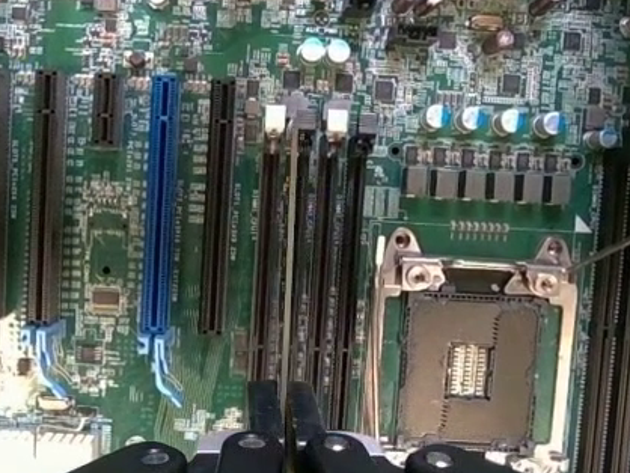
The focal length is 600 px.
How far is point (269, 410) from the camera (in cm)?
13.3
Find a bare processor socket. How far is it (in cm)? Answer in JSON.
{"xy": [475, 359], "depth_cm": 21.7}
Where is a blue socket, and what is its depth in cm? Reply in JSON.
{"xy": [159, 210], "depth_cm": 20.6}
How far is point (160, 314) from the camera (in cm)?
20.5
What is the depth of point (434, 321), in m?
0.215
